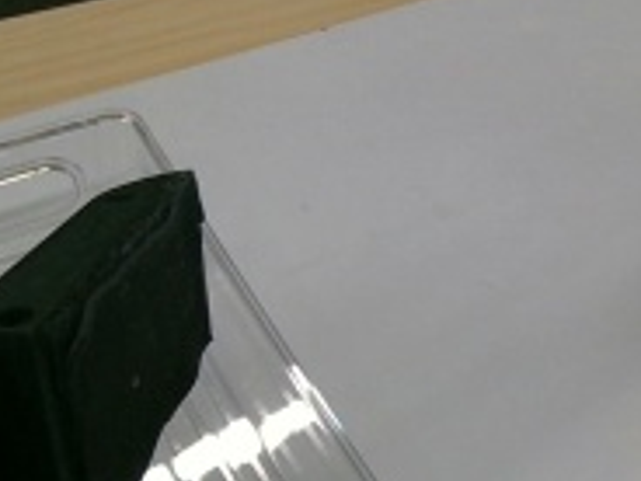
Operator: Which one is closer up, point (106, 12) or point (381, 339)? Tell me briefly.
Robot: Point (381, 339), I think.
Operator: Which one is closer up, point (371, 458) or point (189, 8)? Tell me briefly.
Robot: Point (371, 458), I think.
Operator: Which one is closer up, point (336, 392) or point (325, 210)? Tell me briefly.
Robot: Point (336, 392), I think.
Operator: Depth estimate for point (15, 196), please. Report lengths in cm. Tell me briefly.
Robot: The camera is 34.1 cm from point (15, 196).
